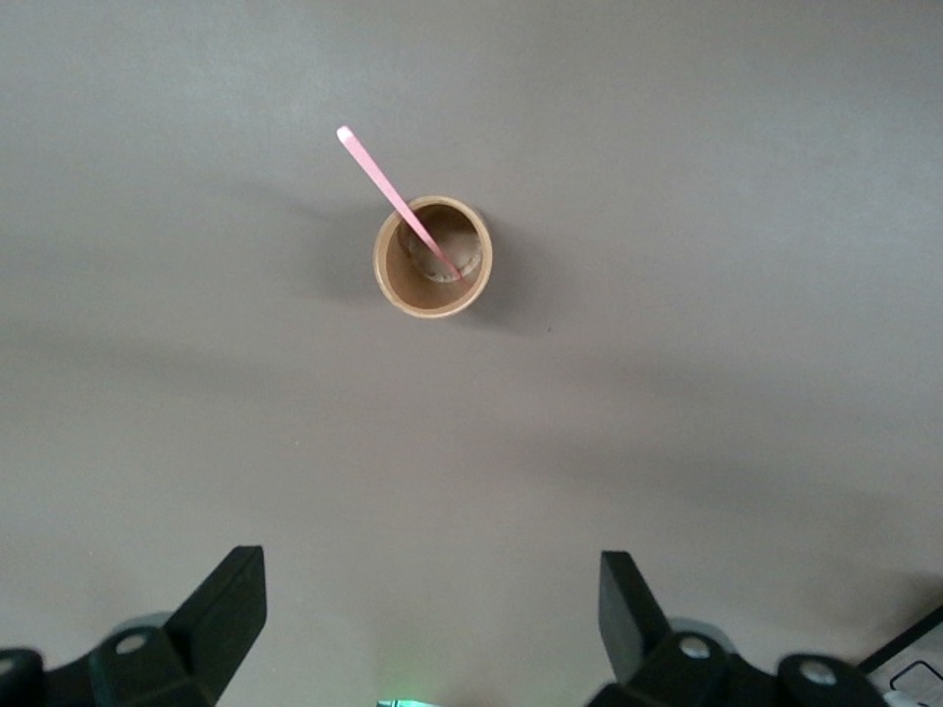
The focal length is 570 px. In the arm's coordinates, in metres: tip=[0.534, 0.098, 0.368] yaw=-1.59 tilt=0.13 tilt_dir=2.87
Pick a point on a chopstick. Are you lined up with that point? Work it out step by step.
Chopstick: at (395, 196)
Spot straight below the gripper: (472, 324)
Error right in the image ~ -0.041 m
Error up in the image ~ 0.108 m
Image right, in the arm's axes = (cos(yaw), sin(yaw)) = (cos(-1.59), sin(-1.59)) = (-0.019, -1.000)
Image up, in the arm's axes = (-sin(yaw), cos(yaw)) = (1.000, -0.019)
Move = error right * image right + error up * image up = -0.041 * (-0.019, -1.000) + 0.108 * (1.000, -0.019) = (0.109, 0.039) m
Target = tip + move = (0.534, 0.098) + (0.109, 0.039) = (0.643, 0.137) m
Length of the move = sqrt(0.109**2 + 0.039**2) = 0.116 m
Lined up (within 0.02 m)? 0.116 >= 0.02, so no
